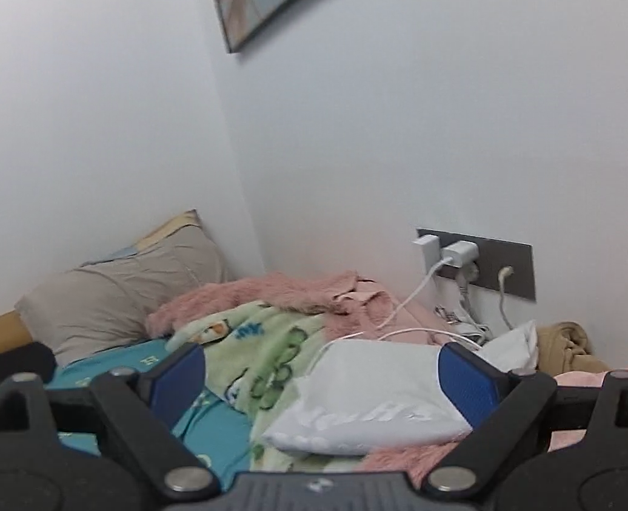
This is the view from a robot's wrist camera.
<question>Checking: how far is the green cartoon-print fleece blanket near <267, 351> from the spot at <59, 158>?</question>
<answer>106.8 centimeters</answer>
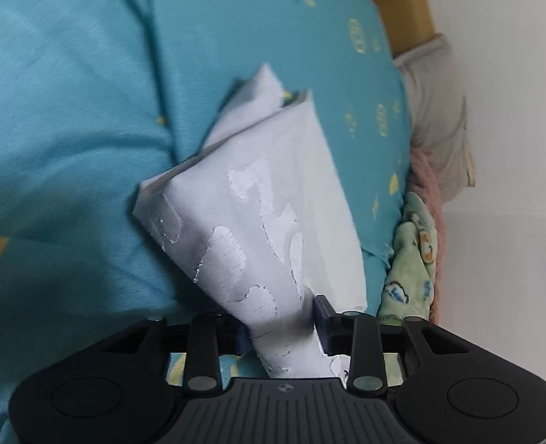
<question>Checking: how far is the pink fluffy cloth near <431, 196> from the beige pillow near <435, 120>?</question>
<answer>28.0 centimeters</answer>
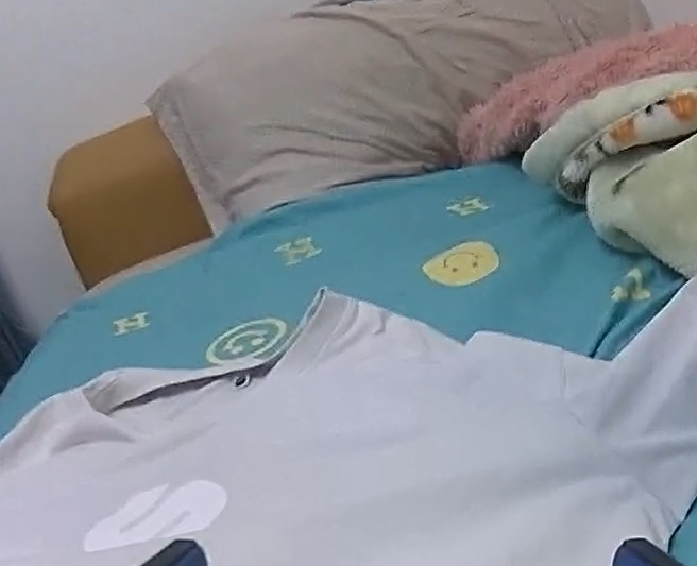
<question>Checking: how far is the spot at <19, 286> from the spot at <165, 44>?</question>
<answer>51.3 centimeters</answer>
